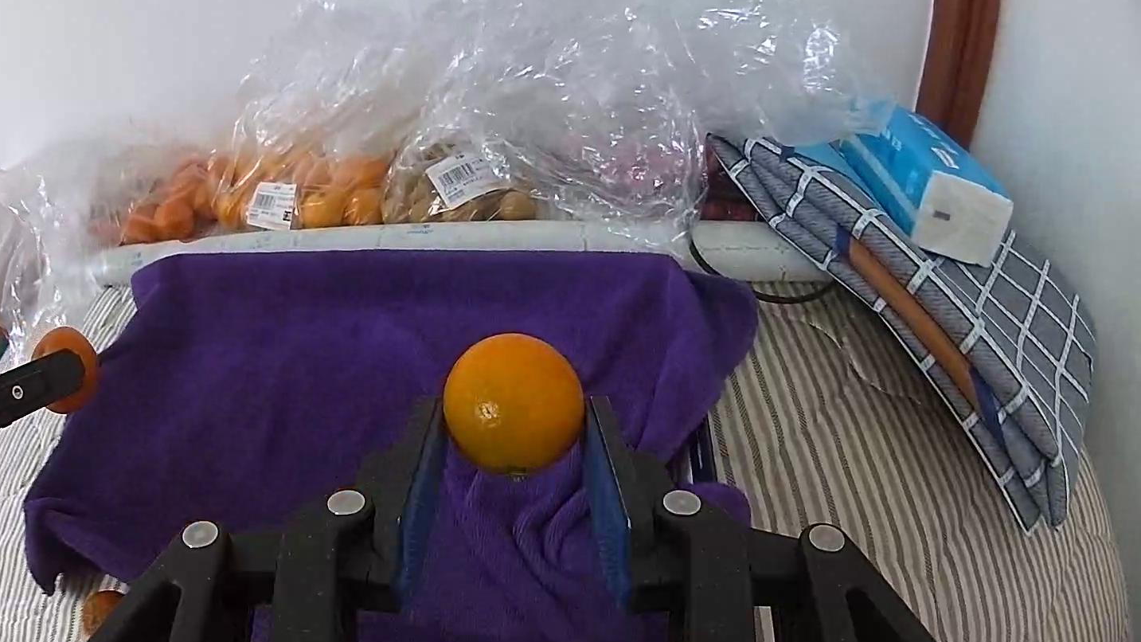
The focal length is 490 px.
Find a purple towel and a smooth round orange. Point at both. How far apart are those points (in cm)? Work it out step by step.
Purple towel: pixel (254, 377), depth ≈ 25.1 cm
Smooth round orange: pixel (510, 395), depth ≈ 11.0 cm
Offset across the image ≈ 15.0 cm
Depth offset = 25.1 - 11.0 = 14.1 cm
Total distance = √(offset across the image² + depth offset²) = √(15.0² + 14.1²) = 20.6 cm
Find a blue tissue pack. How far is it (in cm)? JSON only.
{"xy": [926, 179], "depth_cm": 21.7}
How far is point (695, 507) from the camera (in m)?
0.07
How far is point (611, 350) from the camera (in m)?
0.24
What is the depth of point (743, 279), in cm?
27.2
